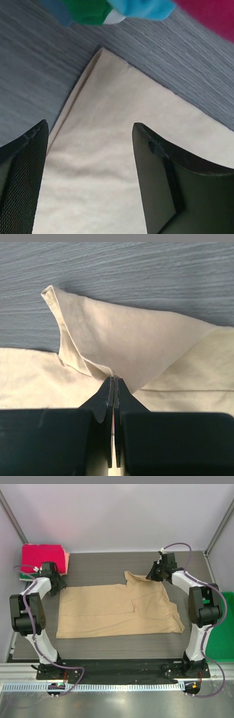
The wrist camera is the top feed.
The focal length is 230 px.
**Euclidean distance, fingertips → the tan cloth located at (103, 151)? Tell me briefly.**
6.2 cm away.

